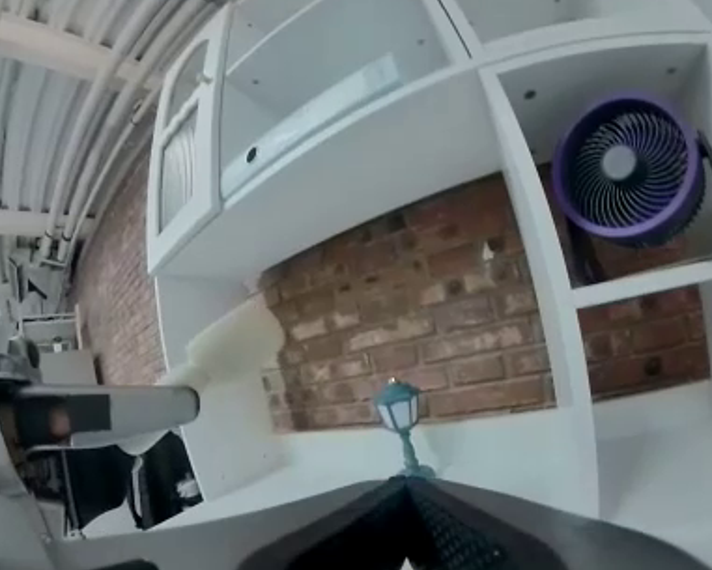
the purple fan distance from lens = 192 mm
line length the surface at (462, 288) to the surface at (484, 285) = 47 mm
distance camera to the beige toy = Not visible
